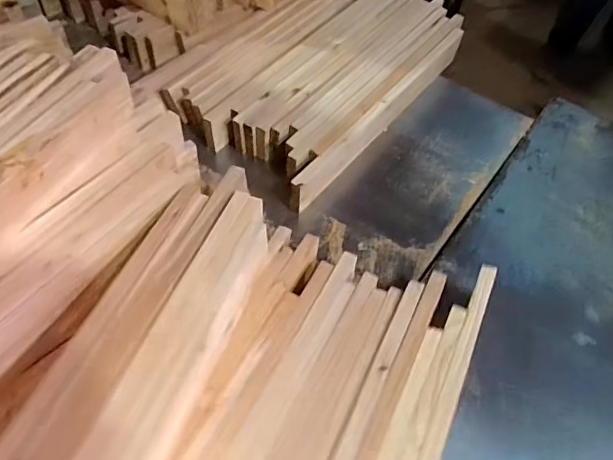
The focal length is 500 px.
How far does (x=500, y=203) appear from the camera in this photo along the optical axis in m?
0.81

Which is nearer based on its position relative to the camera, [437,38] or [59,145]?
[59,145]

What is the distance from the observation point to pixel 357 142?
829 mm

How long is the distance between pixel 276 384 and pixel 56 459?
21.7cm

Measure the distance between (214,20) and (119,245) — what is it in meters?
0.60

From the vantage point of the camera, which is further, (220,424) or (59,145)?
(59,145)

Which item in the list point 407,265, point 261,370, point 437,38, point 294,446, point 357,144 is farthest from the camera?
point 437,38

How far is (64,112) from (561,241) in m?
0.73

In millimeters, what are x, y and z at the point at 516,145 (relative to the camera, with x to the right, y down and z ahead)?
(387, -155, 912)

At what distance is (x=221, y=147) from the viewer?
85.3 cm

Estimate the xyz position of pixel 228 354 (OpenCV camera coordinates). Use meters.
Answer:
(-0.086, 0.137, 0.550)

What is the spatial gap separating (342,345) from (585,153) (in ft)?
2.11

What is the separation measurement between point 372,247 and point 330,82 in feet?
1.03

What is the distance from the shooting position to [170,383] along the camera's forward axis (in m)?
0.46

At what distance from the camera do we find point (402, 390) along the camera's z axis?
0.54 metres

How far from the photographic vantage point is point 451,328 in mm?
592

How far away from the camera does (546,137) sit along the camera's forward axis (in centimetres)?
92.8

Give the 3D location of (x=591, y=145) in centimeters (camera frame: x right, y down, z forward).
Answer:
(53.2, -15.7, 92.7)

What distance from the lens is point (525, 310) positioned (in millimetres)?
708

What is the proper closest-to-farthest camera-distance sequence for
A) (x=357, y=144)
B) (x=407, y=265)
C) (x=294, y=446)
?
(x=294, y=446) < (x=407, y=265) < (x=357, y=144)

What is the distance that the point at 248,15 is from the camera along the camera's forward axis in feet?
3.27

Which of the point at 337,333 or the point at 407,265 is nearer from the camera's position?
the point at 337,333

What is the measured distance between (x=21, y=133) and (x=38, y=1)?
0.65m
